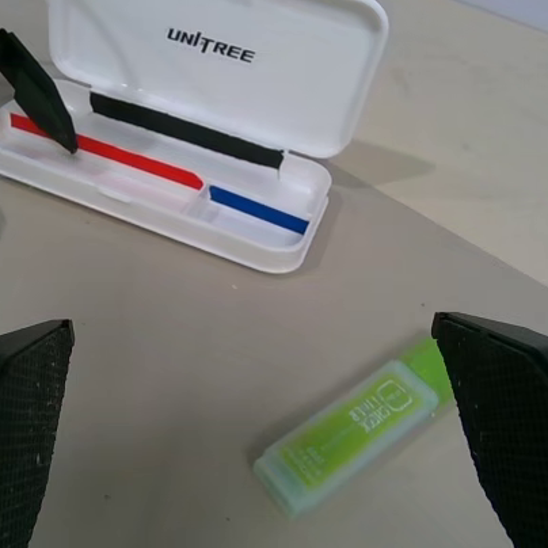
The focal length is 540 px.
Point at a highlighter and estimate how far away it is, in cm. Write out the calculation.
Position in the image: (361, 425)
Edge pixels: (338, 399), (379, 453)
Size in the image = sqrt((379 - 338)**2 + (453 - 399)**2) = 68 px
Actual size ~ 2.5 cm
Depth = focal length * actual size / size in the image = 540 * 2.5 / 68 = 19.9 cm
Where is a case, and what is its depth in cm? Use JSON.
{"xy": [191, 99], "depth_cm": 33.8}
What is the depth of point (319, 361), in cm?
24.4
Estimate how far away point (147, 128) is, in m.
0.354
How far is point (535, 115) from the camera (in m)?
0.435
